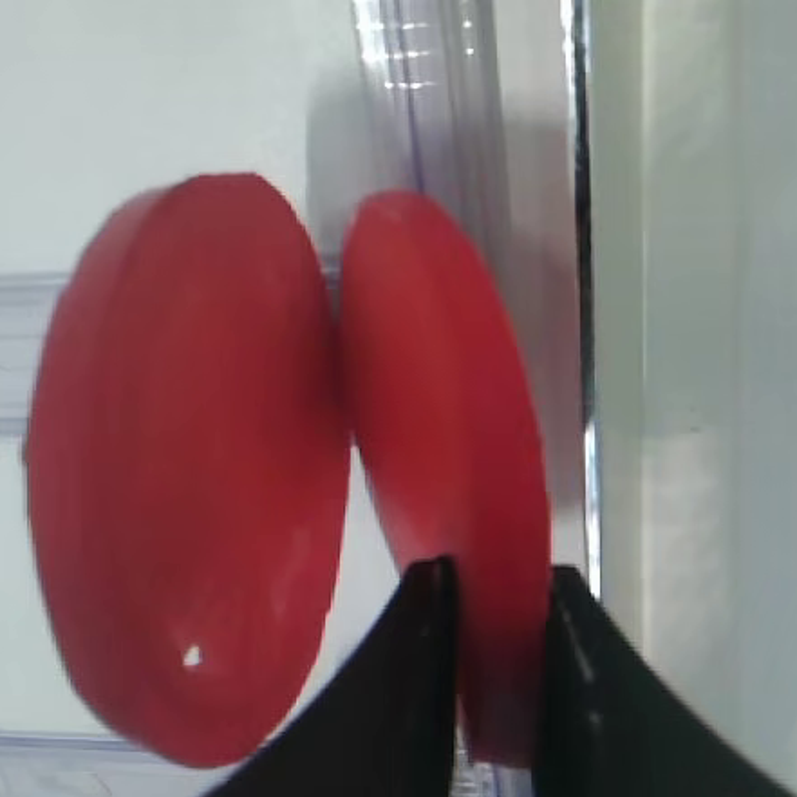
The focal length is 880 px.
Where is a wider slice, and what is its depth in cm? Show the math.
Position in the image: (188, 434)
Edges: (187, 181), (187, 763)
Span in the image = 763 - 181 = 582 px
True span ≈ 7.1 cm
Depth = focal length × true span / span in the image = 880 × 7.1 / 582 = 10.7 cm
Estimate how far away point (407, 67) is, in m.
0.144
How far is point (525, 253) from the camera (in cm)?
15.6
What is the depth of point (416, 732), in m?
0.078
